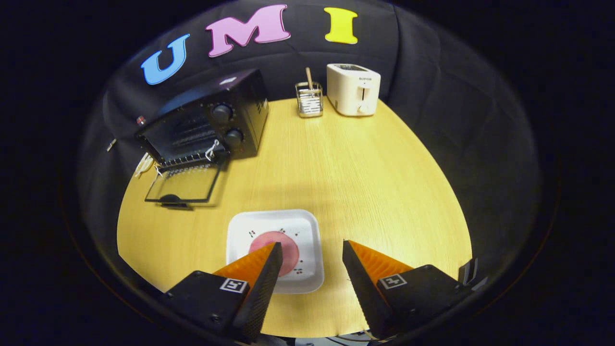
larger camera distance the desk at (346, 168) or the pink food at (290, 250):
the desk
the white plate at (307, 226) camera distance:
9.7 in
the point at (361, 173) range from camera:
11.9 in
